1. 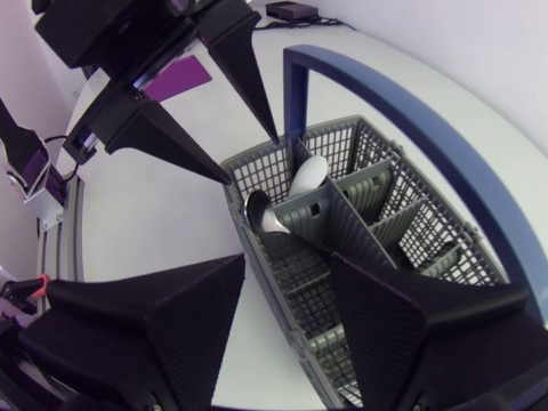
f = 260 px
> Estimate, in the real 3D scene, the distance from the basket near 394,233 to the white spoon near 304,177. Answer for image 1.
95 mm
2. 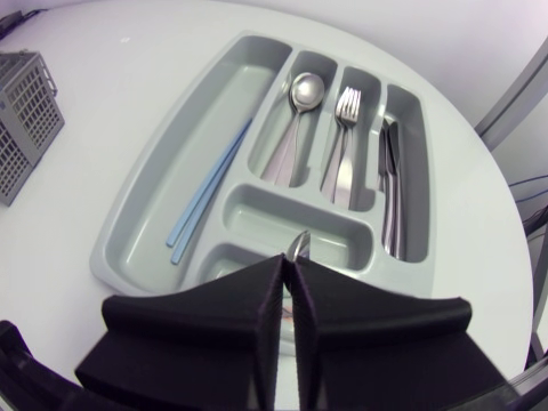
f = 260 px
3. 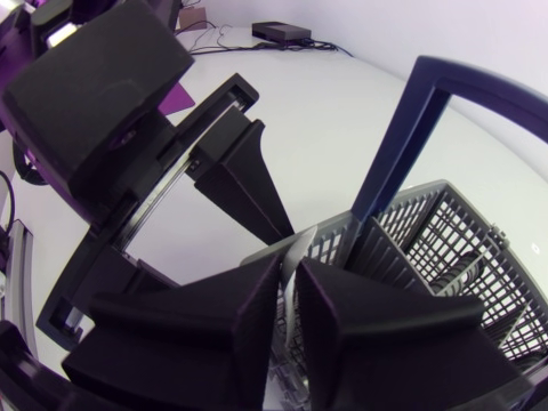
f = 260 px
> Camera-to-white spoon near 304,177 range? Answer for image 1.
210 mm
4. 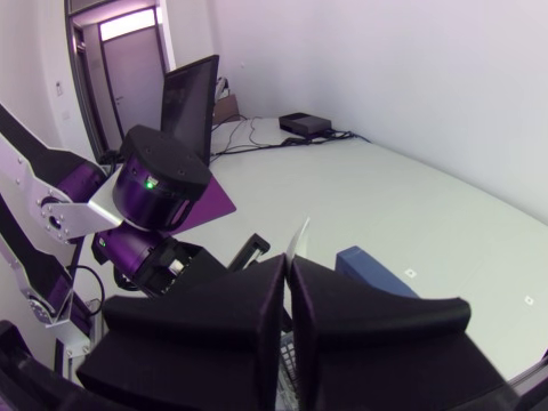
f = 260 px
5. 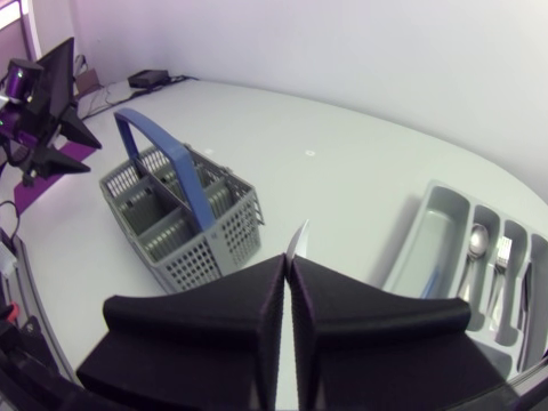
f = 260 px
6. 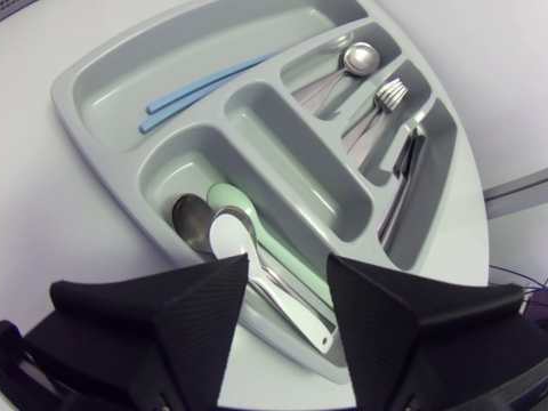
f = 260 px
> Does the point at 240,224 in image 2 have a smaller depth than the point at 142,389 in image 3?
No
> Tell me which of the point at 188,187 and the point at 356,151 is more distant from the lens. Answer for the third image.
The point at 356,151
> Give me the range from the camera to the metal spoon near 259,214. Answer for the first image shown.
182 mm
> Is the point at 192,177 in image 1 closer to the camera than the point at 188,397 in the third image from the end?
No
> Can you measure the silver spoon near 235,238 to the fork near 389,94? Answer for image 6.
267 mm
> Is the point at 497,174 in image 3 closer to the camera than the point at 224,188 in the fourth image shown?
Yes
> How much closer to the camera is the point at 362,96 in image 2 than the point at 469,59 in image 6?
74 mm
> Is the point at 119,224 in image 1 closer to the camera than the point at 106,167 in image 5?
Yes
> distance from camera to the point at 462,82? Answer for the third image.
58 mm
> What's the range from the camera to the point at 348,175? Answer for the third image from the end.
688 mm
